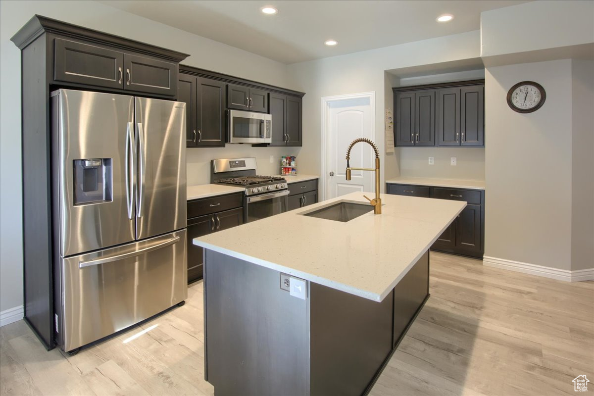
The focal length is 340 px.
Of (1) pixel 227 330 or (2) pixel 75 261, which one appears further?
(2) pixel 75 261

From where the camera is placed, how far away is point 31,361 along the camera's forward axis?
2.20 m

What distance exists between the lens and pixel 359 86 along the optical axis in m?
4.75

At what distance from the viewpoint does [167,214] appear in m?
2.72

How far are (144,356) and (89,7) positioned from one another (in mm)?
2923

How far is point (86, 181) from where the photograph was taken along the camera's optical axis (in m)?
2.28

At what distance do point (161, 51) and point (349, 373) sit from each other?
8.49 feet

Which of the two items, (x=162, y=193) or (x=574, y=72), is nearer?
(x=162, y=193)

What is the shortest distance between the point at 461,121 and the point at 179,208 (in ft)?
11.7

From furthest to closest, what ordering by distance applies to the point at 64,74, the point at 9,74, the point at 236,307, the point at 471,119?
the point at 471,119 > the point at 9,74 > the point at 64,74 > the point at 236,307

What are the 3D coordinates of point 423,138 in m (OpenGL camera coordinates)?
(1.71, 0.81, -4.64)

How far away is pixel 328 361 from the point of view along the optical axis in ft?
5.04

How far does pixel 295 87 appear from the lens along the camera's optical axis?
5.39m

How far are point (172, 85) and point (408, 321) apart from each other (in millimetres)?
2628

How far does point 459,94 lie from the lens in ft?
14.1

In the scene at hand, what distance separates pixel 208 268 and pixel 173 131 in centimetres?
136

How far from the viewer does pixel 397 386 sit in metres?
1.98

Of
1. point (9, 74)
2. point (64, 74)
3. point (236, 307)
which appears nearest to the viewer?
point (236, 307)

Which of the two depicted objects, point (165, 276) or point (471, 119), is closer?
point (165, 276)

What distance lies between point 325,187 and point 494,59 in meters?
2.69

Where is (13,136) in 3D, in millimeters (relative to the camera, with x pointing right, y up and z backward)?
(-2154, 468, -2600)

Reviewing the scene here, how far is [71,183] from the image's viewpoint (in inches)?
85.0

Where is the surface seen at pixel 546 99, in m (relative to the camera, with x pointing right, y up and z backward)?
(2.52, 0.99, -3.45)
